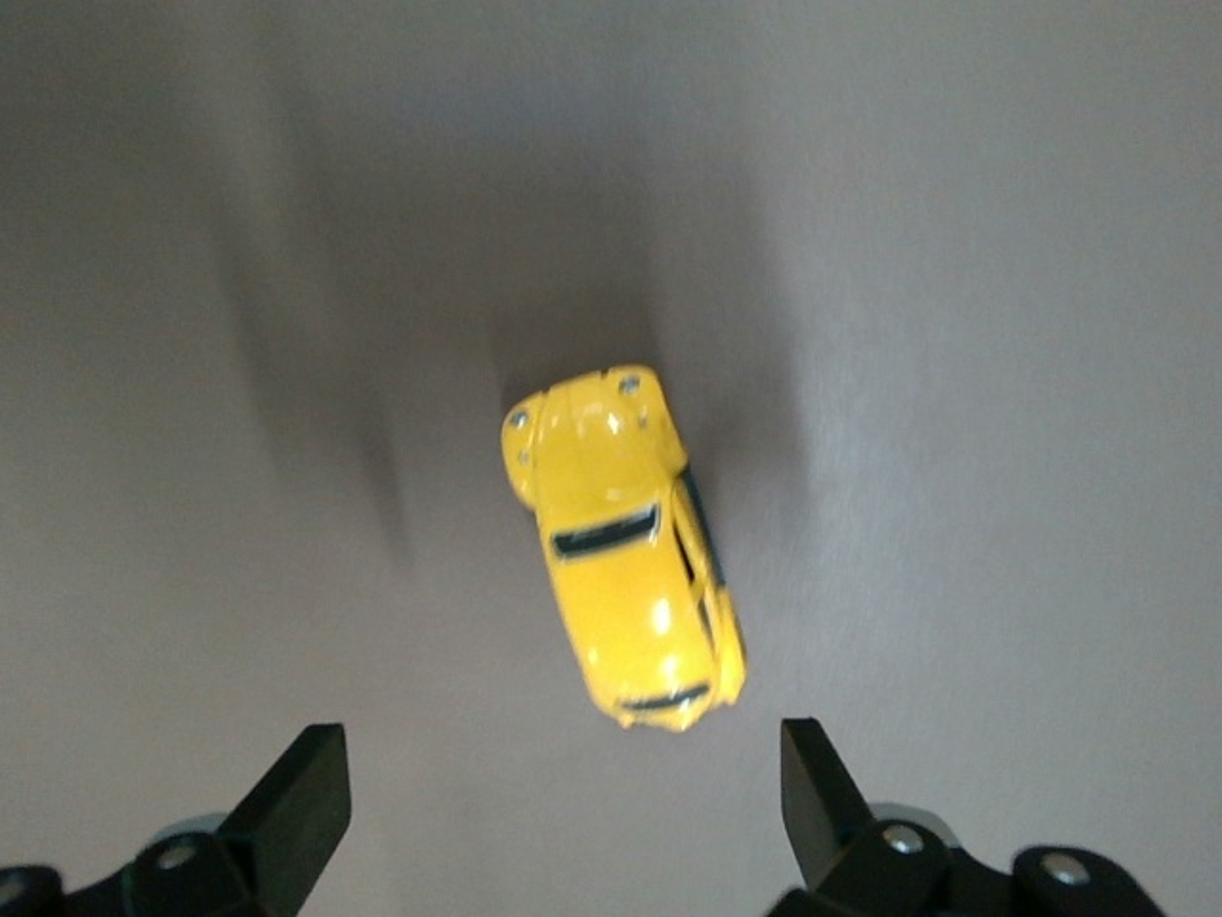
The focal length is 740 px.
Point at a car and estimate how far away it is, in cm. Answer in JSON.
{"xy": [621, 549], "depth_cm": 18.4}
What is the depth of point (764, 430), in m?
0.208
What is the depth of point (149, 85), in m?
0.204
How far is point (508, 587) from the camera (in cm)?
22.7
